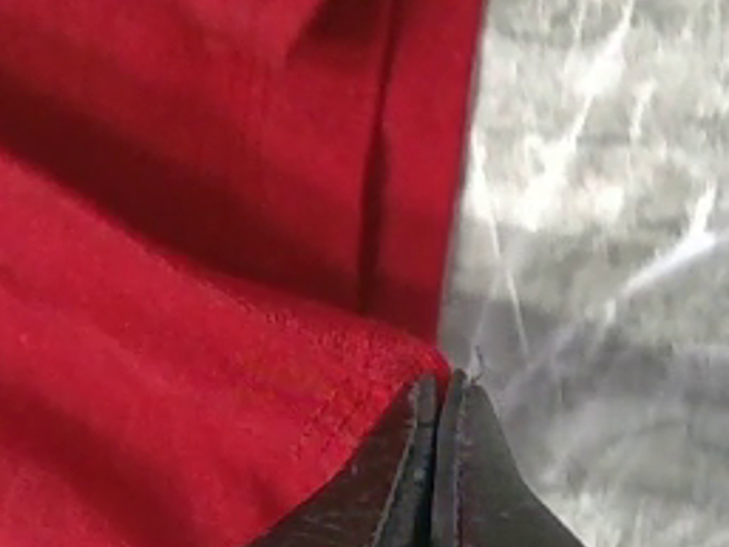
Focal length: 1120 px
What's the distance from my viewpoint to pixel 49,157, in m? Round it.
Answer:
0.19m.
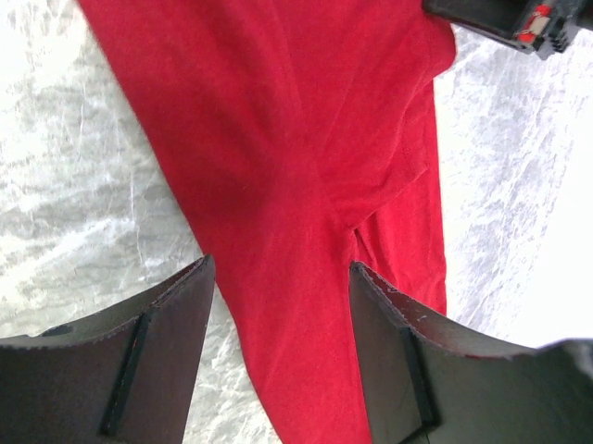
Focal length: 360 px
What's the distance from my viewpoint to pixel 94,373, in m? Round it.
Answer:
0.06m.
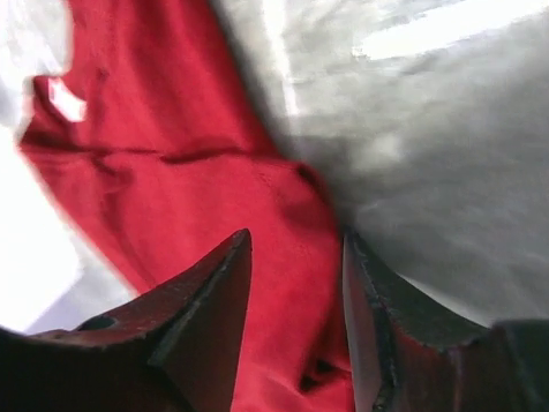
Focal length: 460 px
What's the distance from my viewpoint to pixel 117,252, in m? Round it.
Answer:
0.28m.
